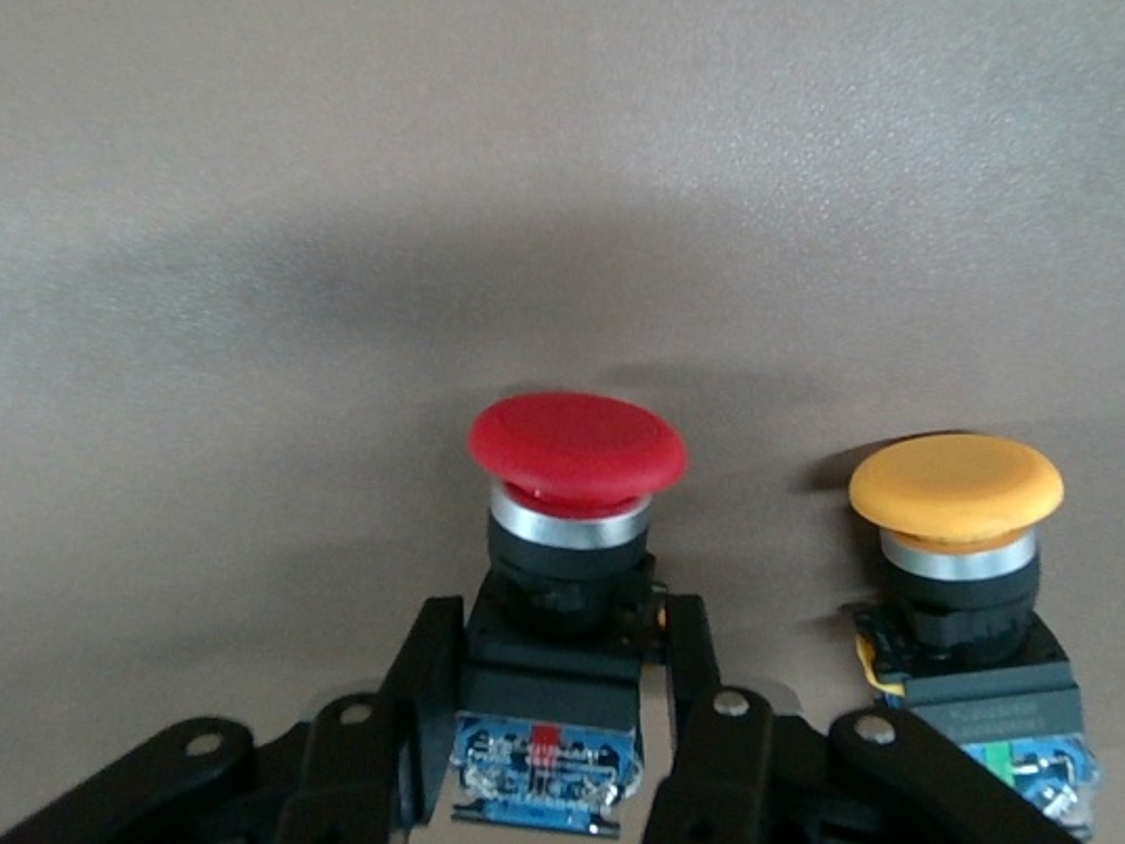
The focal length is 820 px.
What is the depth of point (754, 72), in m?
0.165
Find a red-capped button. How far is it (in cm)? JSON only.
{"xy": [584, 454], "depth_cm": 13.7}
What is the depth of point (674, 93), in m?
0.167
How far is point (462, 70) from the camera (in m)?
0.169
